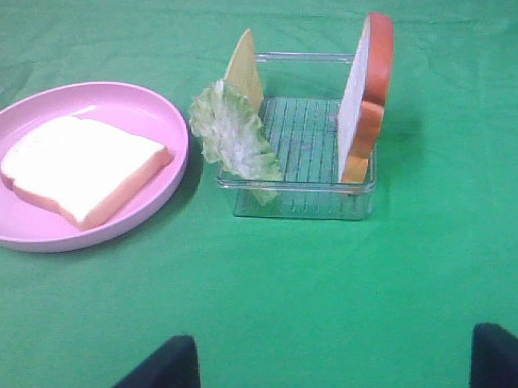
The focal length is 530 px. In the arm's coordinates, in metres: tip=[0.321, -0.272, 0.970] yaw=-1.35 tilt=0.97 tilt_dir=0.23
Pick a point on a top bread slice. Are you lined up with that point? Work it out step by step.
Top bread slice: at (78, 168)
Spot straight below the gripper: below the image
Offset right in the image: about -0.215 m
Offset up in the image: about 0.273 m
Image right, in the arm's axes = (cos(yaw), sin(yaw)) = (cos(-1.35), sin(-1.35)) = (0.219, -0.976)
Image up, in the arm's axes = (-sin(yaw), cos(yaw)) = (0.976, 0.219)
Move = offset right * image right + offset up * image up = -0.215 * (0.219, -0.976) + 0.273 * (0.976, 0.219) = (0.219, 0.270) m
Target = tip + move = (0.321, -0.272) + (0.219, 0.270) = (0.540, -0.002) m
Length of the move = sqrt(0.219^2 + 0.270^2) = 0.348 m
Lined up (within 0.02 m)? 0.348 >= 0.02, so no
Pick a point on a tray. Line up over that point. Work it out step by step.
Tray: at (300, 124)
Spot straight below the gripper: below the image
Offset right in the image: about -0.021 m
Offset up in the image: about 0.354 m
Image right, in the arm's axes = (cos(yaw), sin(yaw)) = (cos(-1.35), sin(-1.35)) = (0.219, -0.976)
Image up, in the arm's axes = (-sin(yaw), cos(yaw)) = (0.976, 0.219)
Move = offset right * image right + offset up * image up = -0.021 * (0.219, -0.976) + 0.354 * (0.976, 0.219) = (0.341, 0.098) m
Target = tip + move = (0.321, -0.272) + (0.341, 0.098) = (0.662, -0.174) m
Length of the move = sqrt(0.341^2 + 0.098^2) = 0.355 m
Lined up to begin with (within 0.02 m)? 0.355 >= 0.02, so no
